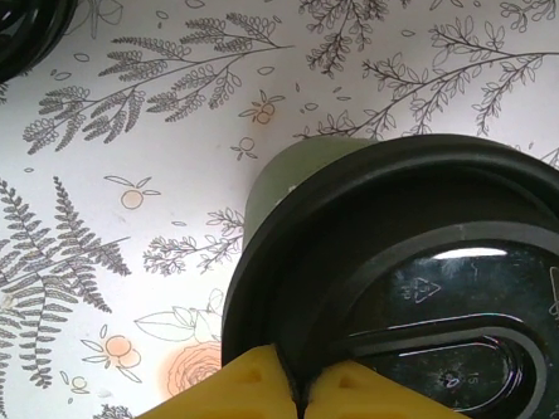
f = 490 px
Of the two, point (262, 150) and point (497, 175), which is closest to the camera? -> Point (497, 175).
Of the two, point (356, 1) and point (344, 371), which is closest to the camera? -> Point (344, 371).
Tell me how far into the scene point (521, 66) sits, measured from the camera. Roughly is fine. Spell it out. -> Twenty-one centimetres.
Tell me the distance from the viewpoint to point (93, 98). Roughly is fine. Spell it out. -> Nineteen centimetres.
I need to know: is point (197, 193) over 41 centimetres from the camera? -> Nope.
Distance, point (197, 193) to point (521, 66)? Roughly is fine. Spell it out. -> Fifteen centimetres.
